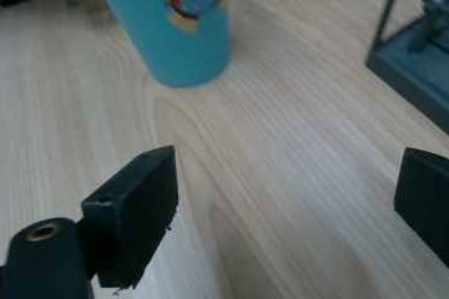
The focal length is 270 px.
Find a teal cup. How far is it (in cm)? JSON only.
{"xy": [176, 28], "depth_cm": 14.8}
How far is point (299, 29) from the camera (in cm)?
22.0
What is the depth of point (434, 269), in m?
0.117
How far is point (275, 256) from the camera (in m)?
0.123
